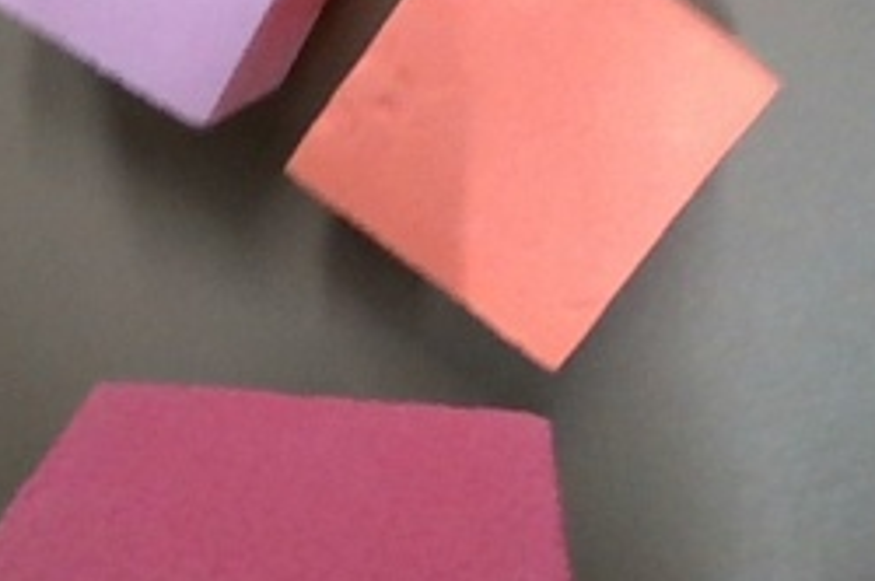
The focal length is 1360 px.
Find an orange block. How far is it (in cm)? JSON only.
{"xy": [544, 103], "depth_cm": 22.6}
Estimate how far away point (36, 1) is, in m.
0.236
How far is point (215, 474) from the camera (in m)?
0.148
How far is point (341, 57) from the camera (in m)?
0.289
